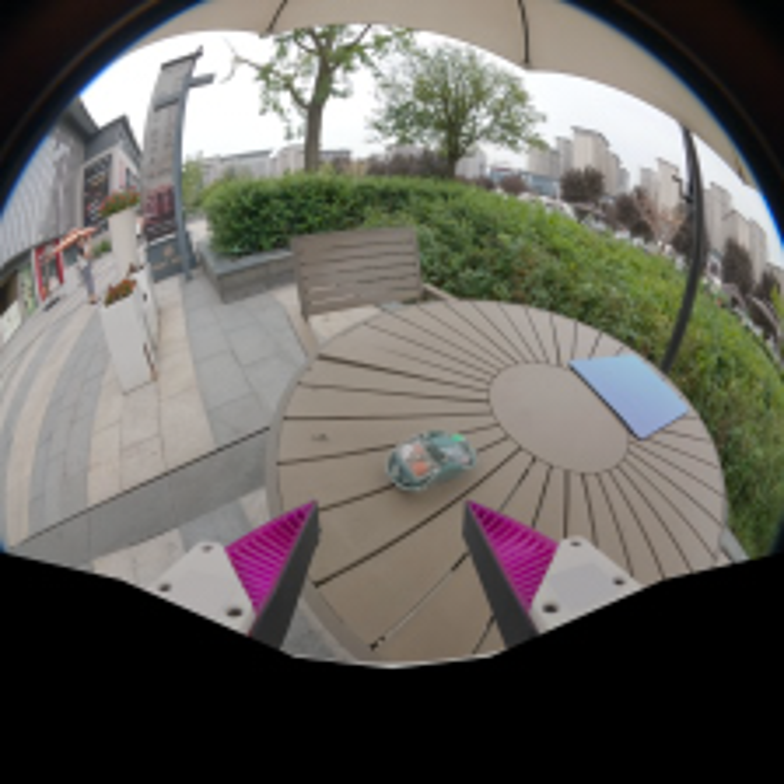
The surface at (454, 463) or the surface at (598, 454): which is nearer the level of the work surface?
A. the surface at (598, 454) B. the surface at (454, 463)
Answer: A
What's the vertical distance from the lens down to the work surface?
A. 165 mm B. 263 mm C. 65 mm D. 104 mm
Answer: B
